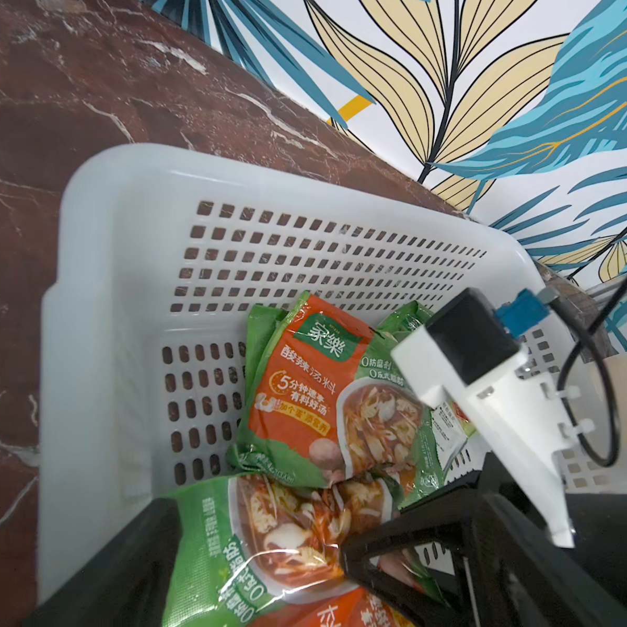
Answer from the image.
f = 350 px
Imagine arms parked at each side of the frame. Which arm, right or left, would need to stretch less to reach the basket at (x=193, y=236)?
Answer:
left
A puck slides from the basket at (x=193, y=236) horizontally toward the left border of the image. Will it go over the image's central vertical line?
Answer:
no
